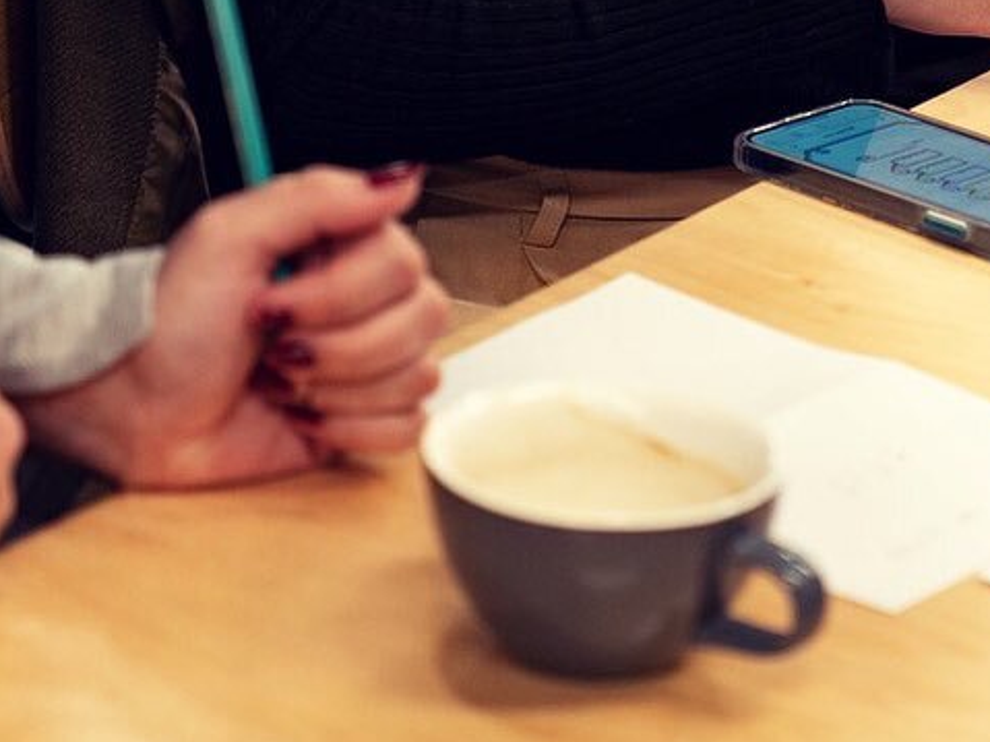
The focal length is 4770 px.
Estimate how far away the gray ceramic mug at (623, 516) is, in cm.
135.3
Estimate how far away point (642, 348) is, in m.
1.521
